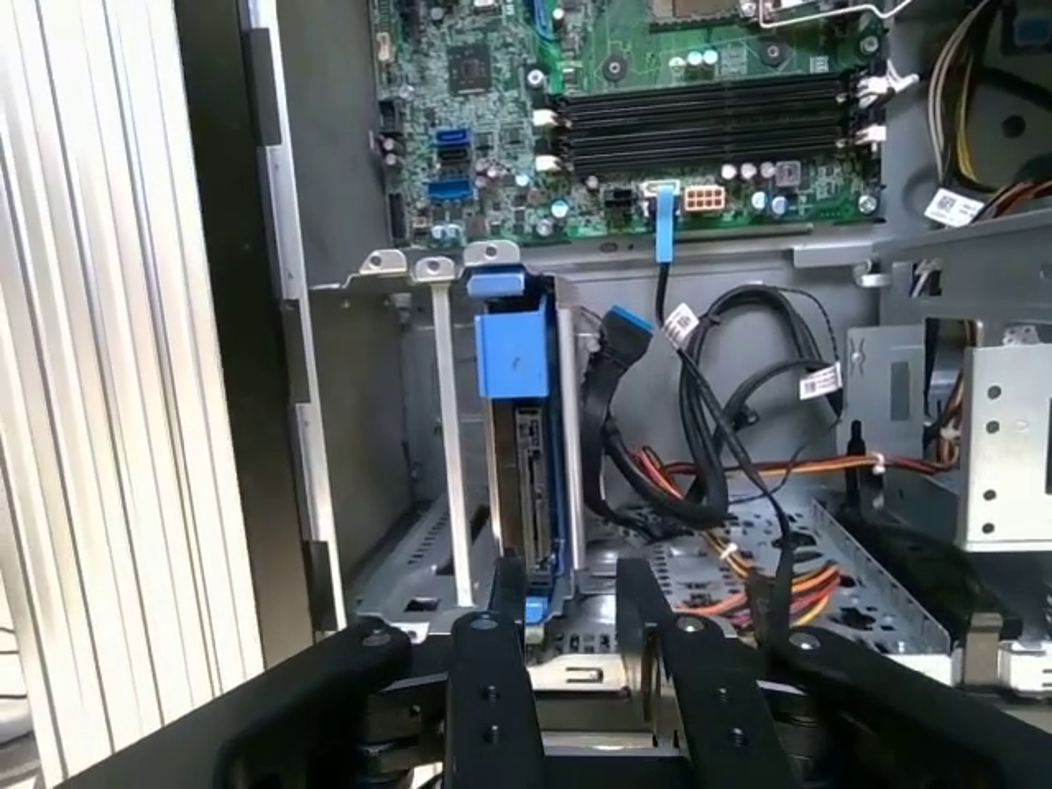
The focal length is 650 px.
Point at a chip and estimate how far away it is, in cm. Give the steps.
Pixel: (469, 61)
Edge pixels: (469, 45), (469, 92)
Apparent span = 92 − 45 = 47 px
Physical span ≈ 2.3 cm
Distance from the camera = focal length × physical span ÷ apparent span = 650 × 2.3 ÷ 47 = 31.8 cm
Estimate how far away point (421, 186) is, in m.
0.336
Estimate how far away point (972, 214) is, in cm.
28.2
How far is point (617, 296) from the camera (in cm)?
34.5
